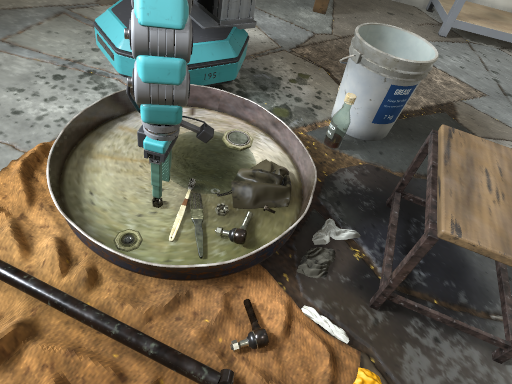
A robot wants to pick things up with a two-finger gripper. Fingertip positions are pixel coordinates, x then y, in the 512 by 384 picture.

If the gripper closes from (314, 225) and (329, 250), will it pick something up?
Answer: No

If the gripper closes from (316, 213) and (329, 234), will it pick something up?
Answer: No

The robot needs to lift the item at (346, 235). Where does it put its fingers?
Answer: [[325, 218], [338, 240]]

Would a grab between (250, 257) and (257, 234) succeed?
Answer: No

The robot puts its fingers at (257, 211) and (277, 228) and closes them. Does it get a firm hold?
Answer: No

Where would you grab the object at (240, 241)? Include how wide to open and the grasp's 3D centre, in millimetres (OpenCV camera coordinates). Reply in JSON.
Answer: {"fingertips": [[236, 224], [251, 242]], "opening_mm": 56, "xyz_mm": [-26, 88, 787]}

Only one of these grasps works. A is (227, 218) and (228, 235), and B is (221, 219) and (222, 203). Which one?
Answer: B

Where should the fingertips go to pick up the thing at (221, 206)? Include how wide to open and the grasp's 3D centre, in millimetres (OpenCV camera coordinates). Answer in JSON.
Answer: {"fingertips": [[208, 208], [235, 213]], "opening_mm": 60, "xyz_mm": [-76, 42, 826]}

